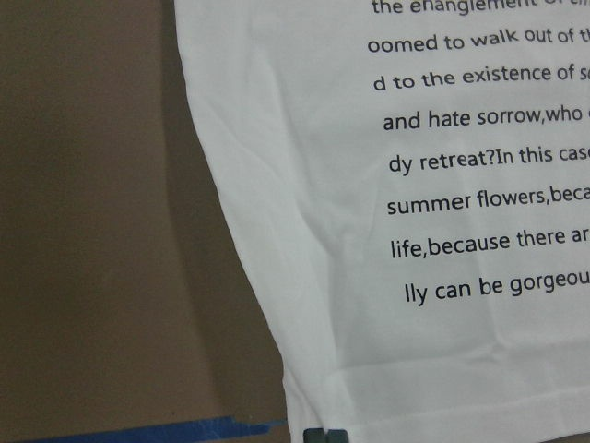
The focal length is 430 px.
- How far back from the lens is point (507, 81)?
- Roughly 23.4 centimeters.
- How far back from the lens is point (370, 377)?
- Roughly 21.1 centimeters.
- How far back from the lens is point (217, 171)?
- Roughly 20.1 centimeters.
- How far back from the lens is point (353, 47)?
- Roughly 22.8 centimeters.
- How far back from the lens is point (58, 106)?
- Roughly 21.3 centimeters.
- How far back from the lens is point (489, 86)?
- Roughly 23.3 centimeters.
